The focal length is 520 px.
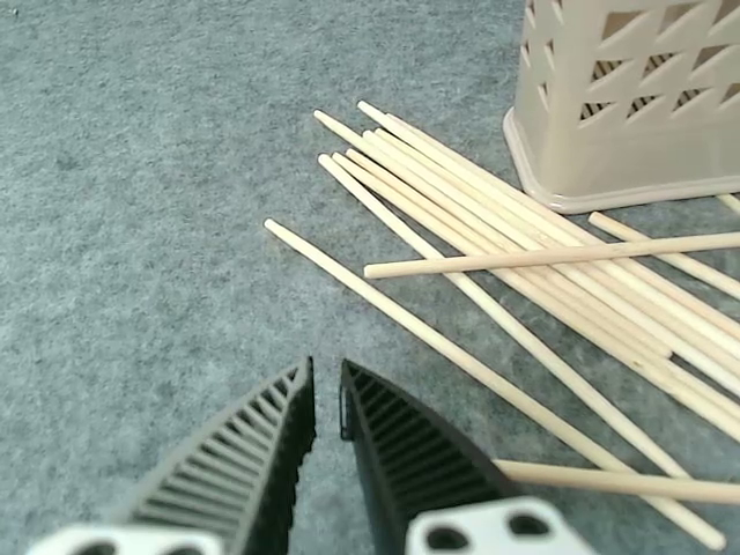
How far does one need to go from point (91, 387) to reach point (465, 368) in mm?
136

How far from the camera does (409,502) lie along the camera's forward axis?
0.271ft

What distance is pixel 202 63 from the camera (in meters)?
0.286

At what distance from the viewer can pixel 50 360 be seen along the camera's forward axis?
20.0 cm

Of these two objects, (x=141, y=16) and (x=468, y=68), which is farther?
(x=141, y=16)

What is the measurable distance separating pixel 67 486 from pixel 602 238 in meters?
0.210

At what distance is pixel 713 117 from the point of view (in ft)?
0.605

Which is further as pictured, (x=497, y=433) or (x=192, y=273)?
(x=192, y=273)

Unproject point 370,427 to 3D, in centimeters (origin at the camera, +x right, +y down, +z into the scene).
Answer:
(0.0, 2.9, 10.3)

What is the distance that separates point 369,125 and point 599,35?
11.8 cm

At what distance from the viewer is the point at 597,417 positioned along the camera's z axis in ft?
0.544

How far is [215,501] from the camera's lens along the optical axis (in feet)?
0.274

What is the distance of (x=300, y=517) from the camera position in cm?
16.1

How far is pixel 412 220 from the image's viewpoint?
0.218 m

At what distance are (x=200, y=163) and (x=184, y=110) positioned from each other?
41 millimetres

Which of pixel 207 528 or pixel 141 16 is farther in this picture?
pixel 141 16

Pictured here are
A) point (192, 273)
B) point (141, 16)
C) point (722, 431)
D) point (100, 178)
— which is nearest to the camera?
point (722, 431)

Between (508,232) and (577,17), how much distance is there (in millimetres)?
78

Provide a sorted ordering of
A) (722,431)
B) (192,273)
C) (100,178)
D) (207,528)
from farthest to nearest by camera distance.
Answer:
1. (100,178)
2. (192,273)
3. (722,431)
4. (207,528)

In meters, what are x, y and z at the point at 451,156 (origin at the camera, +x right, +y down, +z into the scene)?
(0.036, -0.054, 0.230)

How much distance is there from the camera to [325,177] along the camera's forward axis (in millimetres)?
235

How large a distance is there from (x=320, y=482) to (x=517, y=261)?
105 mm

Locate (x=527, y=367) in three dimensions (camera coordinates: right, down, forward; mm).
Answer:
(54, 30, 177)
